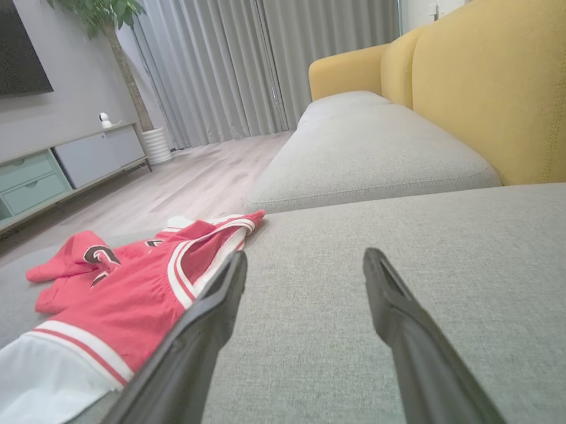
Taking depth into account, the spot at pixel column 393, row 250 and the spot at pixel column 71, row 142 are 261.8 centimetres apart.
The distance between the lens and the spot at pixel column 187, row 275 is 29.6 centimetres.
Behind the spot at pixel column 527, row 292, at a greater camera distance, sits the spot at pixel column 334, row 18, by 296.5 centimetres.
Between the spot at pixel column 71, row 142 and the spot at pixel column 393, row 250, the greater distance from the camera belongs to the spot at pixel column 71, row 142.
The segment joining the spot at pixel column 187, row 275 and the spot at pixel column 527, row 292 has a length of 29.7 centimetres.
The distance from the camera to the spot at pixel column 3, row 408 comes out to 21.6 centimetres.
